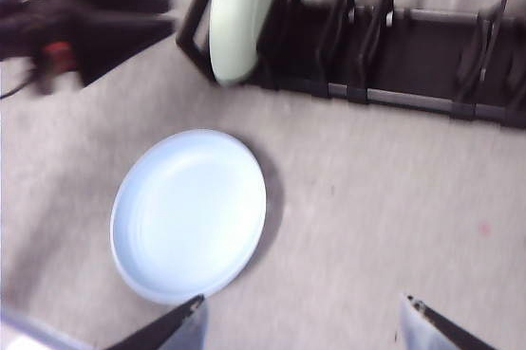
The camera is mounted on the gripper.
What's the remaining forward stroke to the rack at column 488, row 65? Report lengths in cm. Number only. 36.1
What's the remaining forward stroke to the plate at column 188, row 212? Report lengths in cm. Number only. 36.9
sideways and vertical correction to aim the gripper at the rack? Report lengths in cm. right 18.5 / up 6.4
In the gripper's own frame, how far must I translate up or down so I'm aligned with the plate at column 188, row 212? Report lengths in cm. down 10.2
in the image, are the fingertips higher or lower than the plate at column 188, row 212 lower
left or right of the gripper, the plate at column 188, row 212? left
